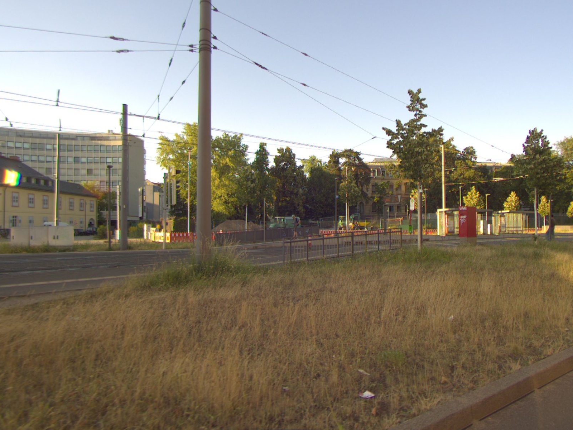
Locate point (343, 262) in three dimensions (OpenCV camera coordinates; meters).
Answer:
(1.74, 1.41, 10.75)

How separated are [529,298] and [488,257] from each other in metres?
7.08

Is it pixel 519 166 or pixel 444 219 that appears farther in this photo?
pixel 444 219

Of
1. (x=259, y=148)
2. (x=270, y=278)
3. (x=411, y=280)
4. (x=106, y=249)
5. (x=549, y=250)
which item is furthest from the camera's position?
(x=259, y=148)

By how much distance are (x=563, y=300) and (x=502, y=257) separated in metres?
7.39

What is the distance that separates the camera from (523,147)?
61.0ft

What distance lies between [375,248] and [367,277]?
3.93 m

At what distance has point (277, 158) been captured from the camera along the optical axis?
77.4 metres

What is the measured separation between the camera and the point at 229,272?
8692 mm

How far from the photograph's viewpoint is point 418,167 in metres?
13.1

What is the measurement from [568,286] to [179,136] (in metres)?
75.4

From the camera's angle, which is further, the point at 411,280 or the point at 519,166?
the point at 519,166

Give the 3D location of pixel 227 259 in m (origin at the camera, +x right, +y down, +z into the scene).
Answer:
(-1.54, 1.12, 9.32)

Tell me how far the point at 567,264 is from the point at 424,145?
606cm

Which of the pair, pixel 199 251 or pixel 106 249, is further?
pixel 106 249

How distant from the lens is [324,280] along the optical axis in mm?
8701

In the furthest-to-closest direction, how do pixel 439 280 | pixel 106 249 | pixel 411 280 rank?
pixel 106 249
pixel 411 280
pixel 439 280

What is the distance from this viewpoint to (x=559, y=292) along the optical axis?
686 cm

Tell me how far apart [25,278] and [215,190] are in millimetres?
56129

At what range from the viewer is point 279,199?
256 ft

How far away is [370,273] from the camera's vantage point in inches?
374

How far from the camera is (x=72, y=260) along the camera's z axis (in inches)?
520

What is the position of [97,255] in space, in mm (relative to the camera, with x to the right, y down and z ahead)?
(-8144, 1668, 15358)
